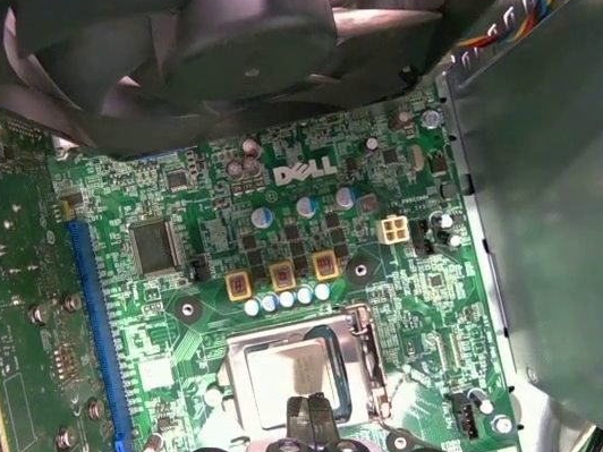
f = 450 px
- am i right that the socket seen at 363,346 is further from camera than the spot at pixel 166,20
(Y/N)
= Y
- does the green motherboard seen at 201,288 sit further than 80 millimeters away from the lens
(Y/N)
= Y
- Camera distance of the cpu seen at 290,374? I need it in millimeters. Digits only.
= 183
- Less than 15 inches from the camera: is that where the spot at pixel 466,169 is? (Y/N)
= Y
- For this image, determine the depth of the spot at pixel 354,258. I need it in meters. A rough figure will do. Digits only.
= 0.19
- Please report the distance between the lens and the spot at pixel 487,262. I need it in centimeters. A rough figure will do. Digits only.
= 20
